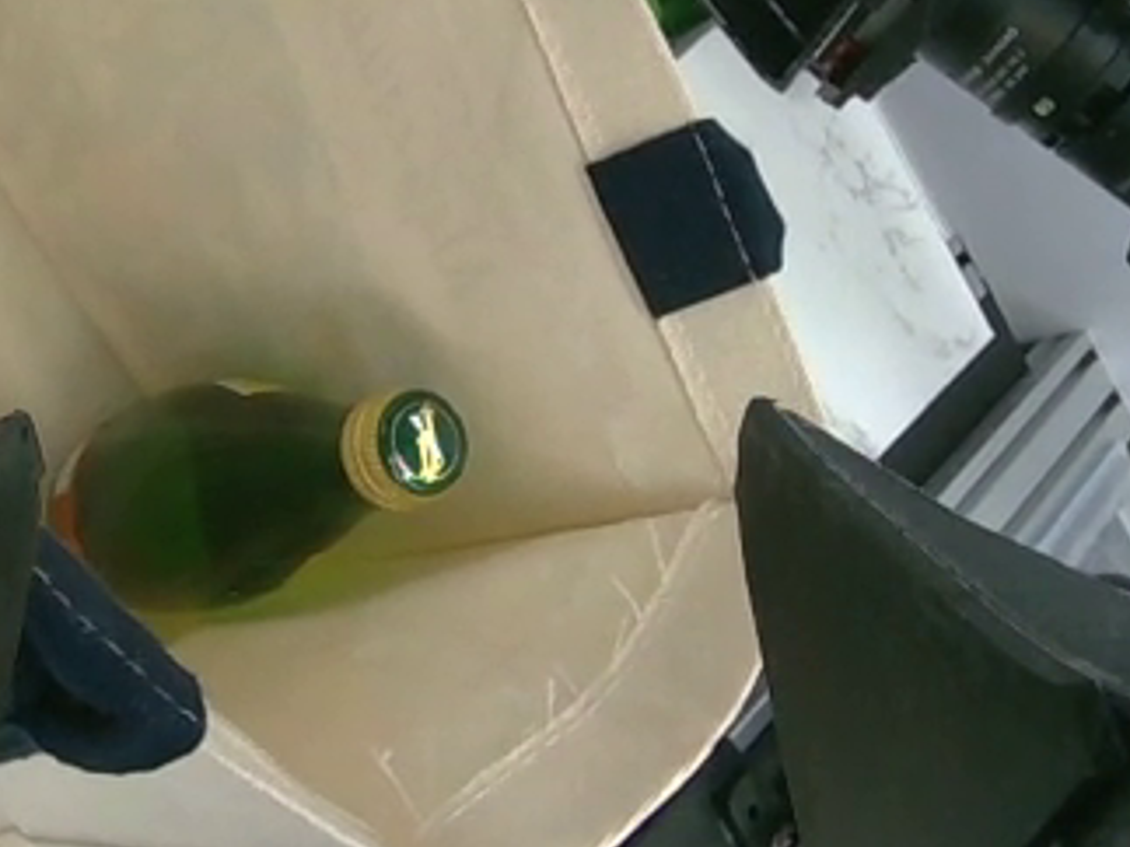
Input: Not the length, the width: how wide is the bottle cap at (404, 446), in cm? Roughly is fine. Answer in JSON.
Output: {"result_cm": 3}
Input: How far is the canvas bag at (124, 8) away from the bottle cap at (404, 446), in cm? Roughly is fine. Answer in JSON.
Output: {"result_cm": 16}
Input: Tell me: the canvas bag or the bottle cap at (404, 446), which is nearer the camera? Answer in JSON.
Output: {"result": "bottle cap"}
